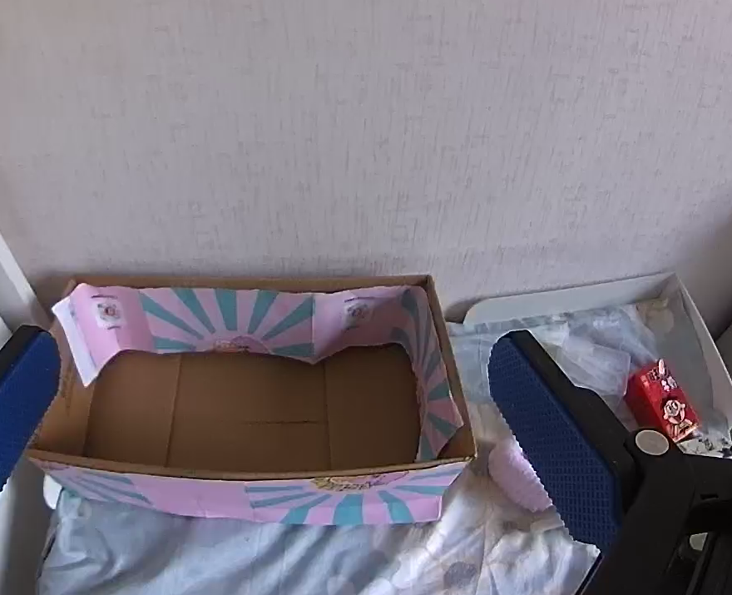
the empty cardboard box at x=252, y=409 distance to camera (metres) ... 0.49
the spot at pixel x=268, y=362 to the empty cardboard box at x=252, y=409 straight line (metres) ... 0.06
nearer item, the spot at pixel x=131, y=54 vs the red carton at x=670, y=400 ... spot at pixel x=131, y=54
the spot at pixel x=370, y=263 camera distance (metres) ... 0.48
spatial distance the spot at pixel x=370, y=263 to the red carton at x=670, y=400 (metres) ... 0.36
